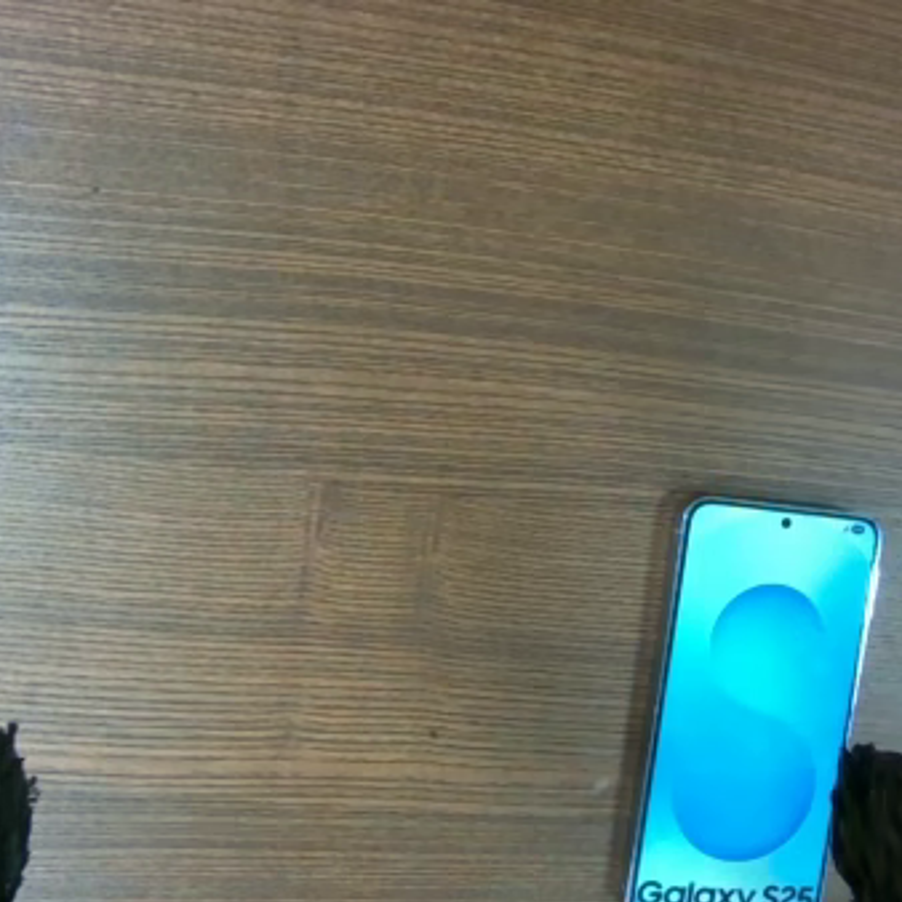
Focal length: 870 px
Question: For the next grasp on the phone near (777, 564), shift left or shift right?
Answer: right

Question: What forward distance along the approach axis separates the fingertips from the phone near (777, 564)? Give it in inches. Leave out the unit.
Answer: 6.8

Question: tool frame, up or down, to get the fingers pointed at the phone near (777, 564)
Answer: down

